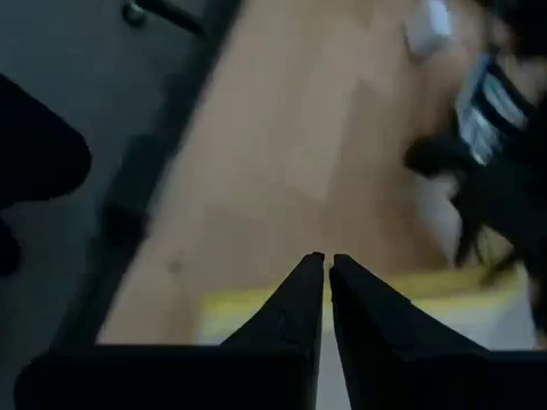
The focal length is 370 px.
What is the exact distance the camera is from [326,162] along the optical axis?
1.006 feet

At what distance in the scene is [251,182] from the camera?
0.274m

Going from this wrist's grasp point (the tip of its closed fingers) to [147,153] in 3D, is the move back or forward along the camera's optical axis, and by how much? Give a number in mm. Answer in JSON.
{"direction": "forward", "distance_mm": 89}

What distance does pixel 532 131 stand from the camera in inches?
9.70

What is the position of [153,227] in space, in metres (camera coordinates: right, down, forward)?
(-0.075, 0.014, 0.235)

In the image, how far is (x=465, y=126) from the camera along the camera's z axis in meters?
0.331

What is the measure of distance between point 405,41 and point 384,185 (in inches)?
6.94

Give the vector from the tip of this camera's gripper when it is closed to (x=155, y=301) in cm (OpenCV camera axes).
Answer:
(-8.5, 3.8, 11.5)

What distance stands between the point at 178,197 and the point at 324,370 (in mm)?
156

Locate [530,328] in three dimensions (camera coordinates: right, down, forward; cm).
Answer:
(25.8, 12.4, 35.9)

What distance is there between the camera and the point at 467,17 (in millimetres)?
459

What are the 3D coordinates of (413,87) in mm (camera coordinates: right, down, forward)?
(145, -122, 379)

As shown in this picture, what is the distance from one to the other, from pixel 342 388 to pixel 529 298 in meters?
0.248

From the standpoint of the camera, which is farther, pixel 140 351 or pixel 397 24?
pixel 397 24

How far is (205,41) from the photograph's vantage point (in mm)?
289

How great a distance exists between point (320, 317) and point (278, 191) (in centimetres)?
21.5

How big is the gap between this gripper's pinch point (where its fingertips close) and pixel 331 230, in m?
0.185

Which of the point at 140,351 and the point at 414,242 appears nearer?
the point at 140,351

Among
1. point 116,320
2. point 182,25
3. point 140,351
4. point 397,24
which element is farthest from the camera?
point 397,24

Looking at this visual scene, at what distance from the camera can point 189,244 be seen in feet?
0.794

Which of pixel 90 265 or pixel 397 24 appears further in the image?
pixel 397 24

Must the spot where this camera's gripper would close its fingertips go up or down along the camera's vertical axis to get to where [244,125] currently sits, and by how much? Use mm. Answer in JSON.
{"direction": "up", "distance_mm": 79}

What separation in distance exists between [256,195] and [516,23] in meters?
0.462

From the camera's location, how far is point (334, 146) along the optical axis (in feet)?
1.032

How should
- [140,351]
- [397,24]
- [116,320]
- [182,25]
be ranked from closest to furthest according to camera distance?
[140,351], [116,320], [182,25], [397,24]

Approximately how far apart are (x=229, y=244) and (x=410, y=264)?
0.163m

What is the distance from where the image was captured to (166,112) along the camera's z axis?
0.261 meters
